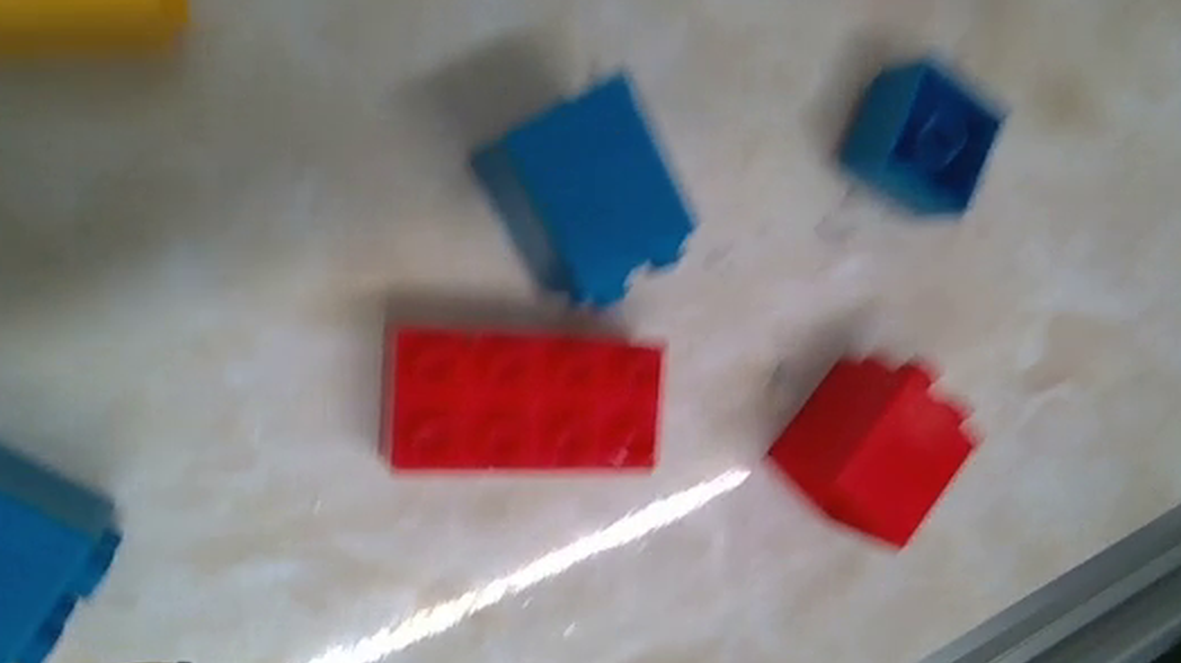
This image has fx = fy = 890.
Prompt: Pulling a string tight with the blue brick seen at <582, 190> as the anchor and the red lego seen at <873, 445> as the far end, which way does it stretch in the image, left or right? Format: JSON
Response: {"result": "right"}

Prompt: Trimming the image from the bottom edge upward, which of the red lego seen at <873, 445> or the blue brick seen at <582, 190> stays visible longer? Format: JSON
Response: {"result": "the blue brick"}

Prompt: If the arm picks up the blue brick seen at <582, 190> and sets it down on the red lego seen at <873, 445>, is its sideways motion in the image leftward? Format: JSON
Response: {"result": "no"}

